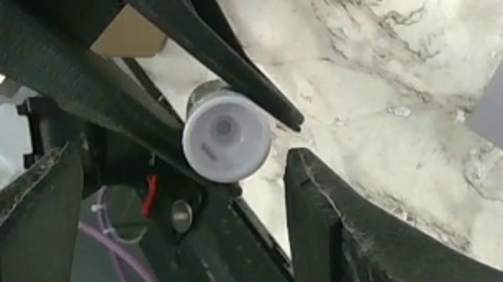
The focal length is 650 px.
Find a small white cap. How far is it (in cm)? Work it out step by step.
Pixel: (225, 128)
Edge pixels: (226, 90), (226, 182)
Size in the image = 182 − 90 = 92 px
True size ≈ 2.2 cm
Depth = focal length × true size ÷ size in the image = 650 × 2.2 ÷ 92 = 15.5 cm
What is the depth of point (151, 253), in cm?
64.2
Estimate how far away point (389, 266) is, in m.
0.078
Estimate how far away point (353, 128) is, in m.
0.470
